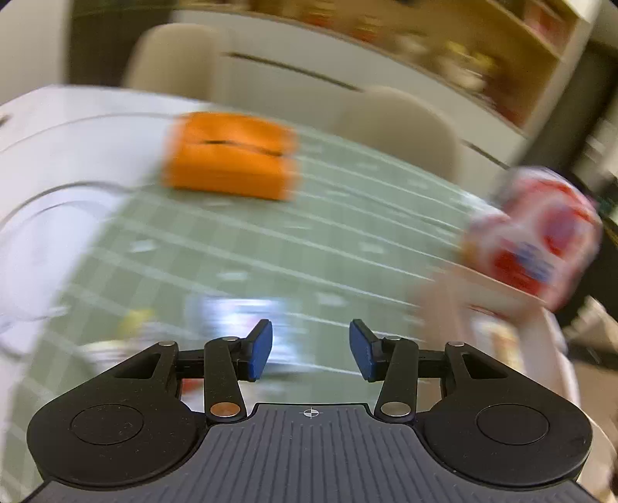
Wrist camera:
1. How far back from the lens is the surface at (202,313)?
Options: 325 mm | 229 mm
229 mm
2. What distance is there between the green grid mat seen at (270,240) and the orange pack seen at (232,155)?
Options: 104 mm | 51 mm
104 mm
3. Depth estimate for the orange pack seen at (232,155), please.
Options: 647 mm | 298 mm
298 mm
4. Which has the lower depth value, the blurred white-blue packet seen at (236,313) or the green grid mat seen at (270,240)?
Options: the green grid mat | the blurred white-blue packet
the blurred white-blue packet
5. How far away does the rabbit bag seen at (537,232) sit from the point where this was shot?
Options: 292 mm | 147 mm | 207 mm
292 mm
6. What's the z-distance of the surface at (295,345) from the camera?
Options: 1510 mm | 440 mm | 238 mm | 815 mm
238 mm
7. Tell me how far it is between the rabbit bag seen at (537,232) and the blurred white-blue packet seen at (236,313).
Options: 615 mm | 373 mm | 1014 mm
373 mm
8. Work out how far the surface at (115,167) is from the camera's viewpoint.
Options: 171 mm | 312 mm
312 mm
